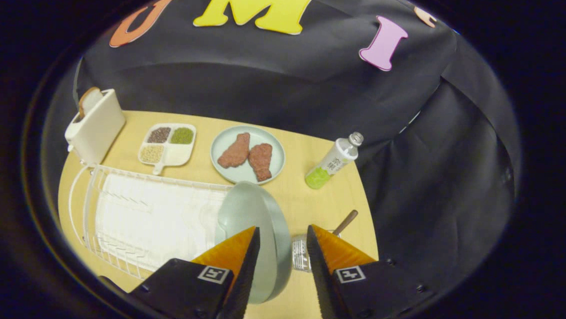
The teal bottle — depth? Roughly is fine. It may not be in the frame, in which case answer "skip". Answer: skip
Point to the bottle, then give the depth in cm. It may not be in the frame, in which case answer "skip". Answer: (332, 162), 35 cm
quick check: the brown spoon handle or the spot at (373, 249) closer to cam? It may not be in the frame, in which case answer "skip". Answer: The brown spoon handle
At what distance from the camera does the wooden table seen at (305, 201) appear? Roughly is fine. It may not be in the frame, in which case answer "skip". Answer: 42 cm
